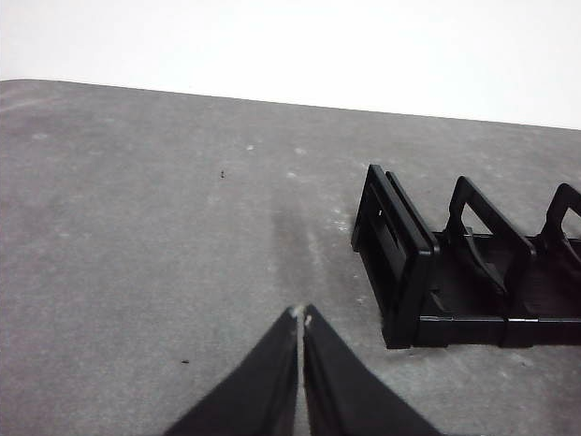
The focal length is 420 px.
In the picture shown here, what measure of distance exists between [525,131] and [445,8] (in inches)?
9.90

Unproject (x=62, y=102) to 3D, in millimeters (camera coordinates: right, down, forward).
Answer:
(-320, -162, 606)

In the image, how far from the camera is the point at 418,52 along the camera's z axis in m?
0.680

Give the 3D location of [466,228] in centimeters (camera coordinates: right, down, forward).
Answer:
(15.0, 0.9, 35.9)

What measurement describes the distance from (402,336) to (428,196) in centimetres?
24.2

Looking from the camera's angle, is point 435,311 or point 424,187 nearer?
point 435,311

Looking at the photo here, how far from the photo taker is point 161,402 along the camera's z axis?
0.230m

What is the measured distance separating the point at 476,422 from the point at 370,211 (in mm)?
161

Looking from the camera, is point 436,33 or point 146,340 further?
point 436,33

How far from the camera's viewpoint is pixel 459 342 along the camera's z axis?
286 mm

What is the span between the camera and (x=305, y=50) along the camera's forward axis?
2.206 feet

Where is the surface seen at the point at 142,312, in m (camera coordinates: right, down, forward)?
(-0.097, 0.063, 0.284)

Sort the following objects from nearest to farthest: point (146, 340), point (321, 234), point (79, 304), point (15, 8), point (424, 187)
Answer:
point (146, 340) < point (79, 304) < point (321, 234) < point (424, 187) < point (15, 8)

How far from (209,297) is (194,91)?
0.488 meters

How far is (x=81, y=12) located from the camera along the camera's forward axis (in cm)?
63.3

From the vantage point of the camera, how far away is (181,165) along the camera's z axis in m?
0.478

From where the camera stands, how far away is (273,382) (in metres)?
0.082

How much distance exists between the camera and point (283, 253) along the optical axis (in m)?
0.356

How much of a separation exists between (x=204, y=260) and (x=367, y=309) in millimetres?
131

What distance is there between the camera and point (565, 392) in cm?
26.2

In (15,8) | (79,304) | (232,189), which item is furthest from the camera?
(15,8)

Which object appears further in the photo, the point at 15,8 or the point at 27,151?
the point at 15,8

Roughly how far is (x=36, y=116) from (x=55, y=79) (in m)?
0.164
